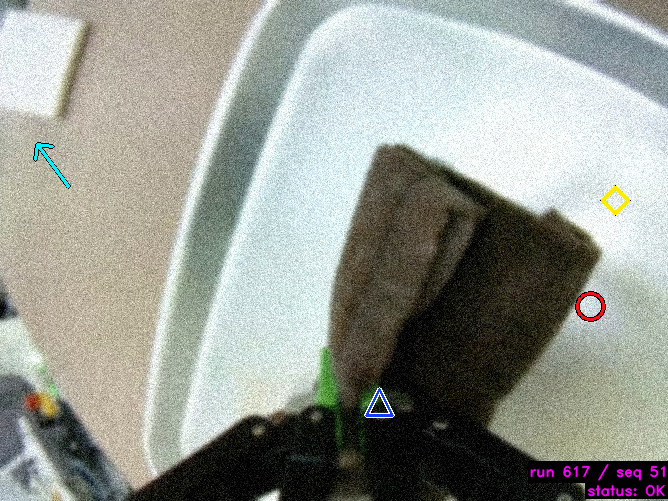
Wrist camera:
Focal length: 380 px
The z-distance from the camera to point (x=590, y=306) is 12.1 cm.
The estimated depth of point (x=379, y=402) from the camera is 10.3 cm.
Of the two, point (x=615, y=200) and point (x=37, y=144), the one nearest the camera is point (x=615, y=200).
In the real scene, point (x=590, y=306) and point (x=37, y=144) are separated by 54.9 cm, point to point.
